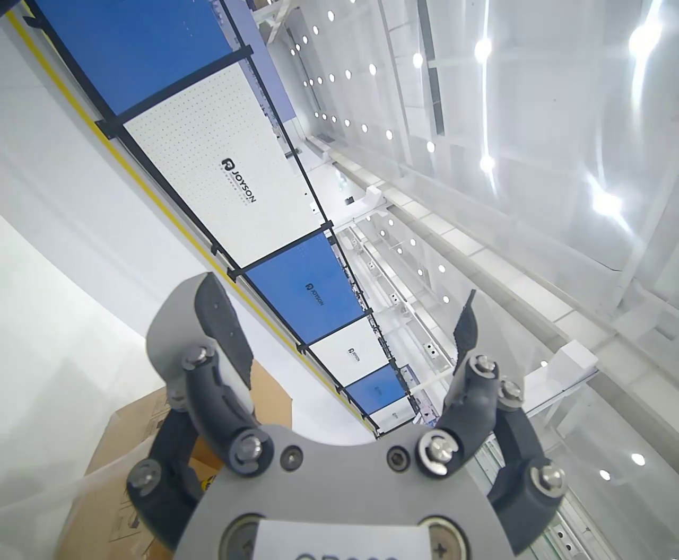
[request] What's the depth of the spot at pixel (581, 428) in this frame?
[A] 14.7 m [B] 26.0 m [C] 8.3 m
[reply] [C] 8.3 m
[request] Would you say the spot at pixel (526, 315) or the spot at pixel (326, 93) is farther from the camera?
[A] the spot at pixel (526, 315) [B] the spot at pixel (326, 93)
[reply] [B] the spot at pixel (326, 93)
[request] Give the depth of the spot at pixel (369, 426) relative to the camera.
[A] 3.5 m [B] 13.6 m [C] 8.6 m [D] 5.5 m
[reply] [D] 5.5 m
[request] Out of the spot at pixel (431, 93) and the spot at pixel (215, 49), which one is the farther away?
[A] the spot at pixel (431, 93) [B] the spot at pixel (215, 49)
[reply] [A] the spot at pixel (431, 93)
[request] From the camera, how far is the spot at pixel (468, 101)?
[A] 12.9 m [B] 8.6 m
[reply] [B] 8.6 m
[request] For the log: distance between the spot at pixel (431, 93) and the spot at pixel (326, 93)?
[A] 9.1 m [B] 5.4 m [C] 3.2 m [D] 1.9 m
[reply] [A] 9.1 m
